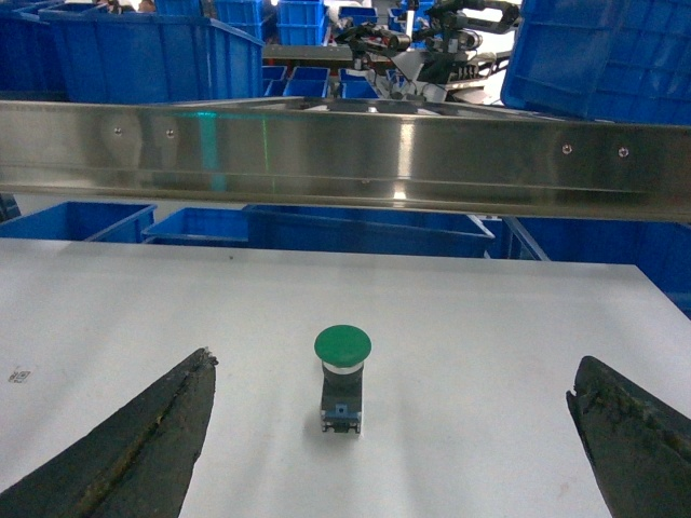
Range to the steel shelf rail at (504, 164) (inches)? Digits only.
17.4
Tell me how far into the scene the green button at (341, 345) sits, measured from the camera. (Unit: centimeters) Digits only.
29.0
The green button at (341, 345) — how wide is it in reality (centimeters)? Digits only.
3.7
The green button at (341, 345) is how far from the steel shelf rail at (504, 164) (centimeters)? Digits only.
27.3
